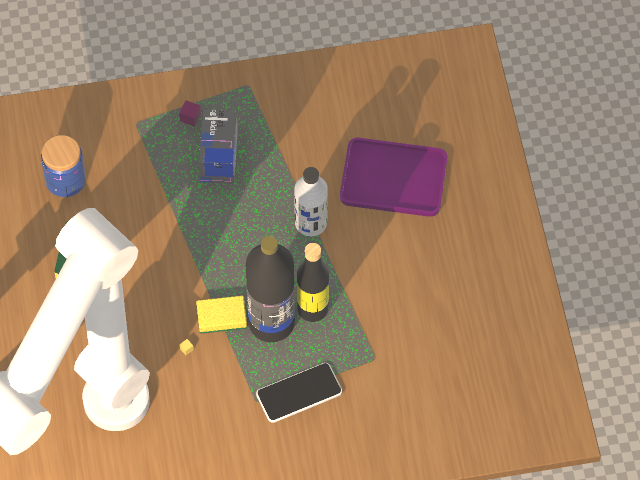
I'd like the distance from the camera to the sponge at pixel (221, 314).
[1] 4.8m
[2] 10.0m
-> 1
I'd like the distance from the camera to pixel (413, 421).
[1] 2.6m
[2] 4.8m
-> 2
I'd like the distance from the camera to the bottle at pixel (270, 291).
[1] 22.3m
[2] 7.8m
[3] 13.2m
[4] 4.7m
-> 4
